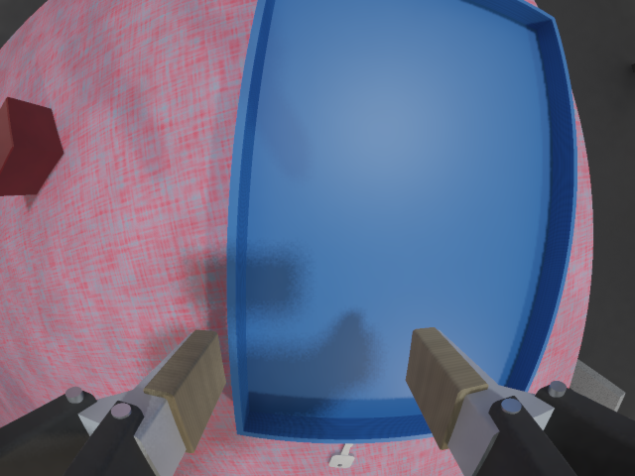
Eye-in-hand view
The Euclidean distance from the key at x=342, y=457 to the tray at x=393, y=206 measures 188 mm.
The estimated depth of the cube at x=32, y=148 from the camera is 102 mm.
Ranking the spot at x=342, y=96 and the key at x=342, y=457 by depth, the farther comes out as the key at x=342, y=457.
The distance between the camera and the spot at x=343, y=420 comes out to 154 mm.
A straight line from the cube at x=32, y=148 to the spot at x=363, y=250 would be 224 mm long.
